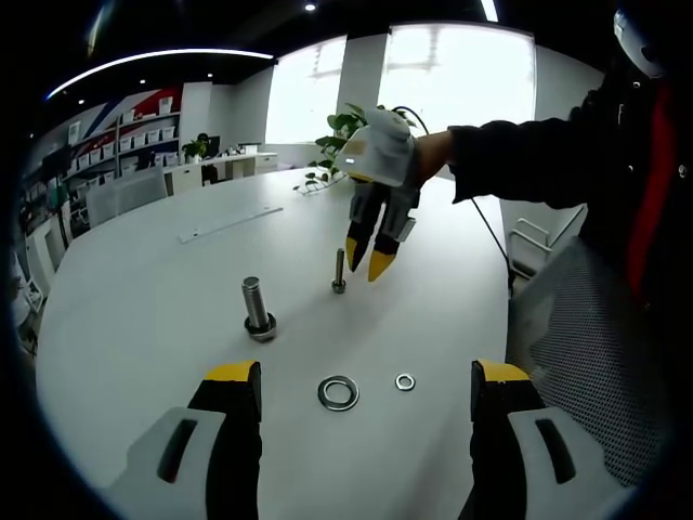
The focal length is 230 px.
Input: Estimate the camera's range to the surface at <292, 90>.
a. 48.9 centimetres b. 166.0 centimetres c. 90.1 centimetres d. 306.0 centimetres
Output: d
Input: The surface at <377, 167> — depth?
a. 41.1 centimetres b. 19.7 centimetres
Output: b
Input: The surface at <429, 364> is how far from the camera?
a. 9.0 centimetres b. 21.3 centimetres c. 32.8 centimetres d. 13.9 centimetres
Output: b
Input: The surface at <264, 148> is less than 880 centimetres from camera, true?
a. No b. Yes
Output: b
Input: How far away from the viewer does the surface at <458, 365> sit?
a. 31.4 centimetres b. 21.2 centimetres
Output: b
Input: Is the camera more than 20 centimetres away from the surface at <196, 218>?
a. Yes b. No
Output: a
